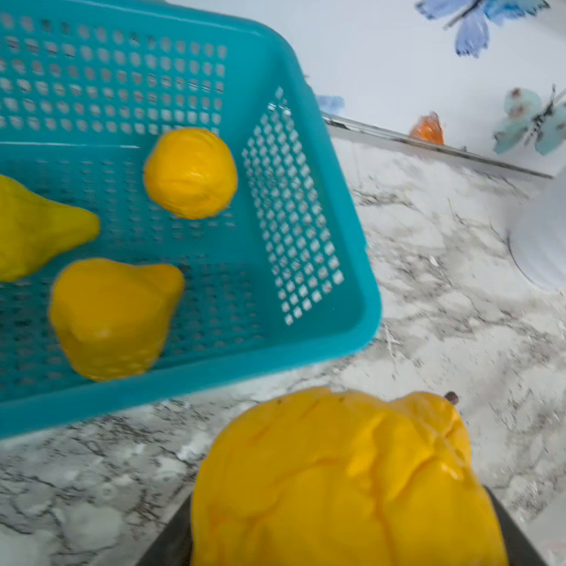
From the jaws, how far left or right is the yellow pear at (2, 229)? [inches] My estimate is 7.6 in left.
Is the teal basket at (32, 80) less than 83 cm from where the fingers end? yes
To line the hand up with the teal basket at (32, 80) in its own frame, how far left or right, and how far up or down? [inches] Shift 8.3 in left and 3.3 in up.
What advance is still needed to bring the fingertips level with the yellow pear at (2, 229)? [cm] Approximately 15.9 cm.
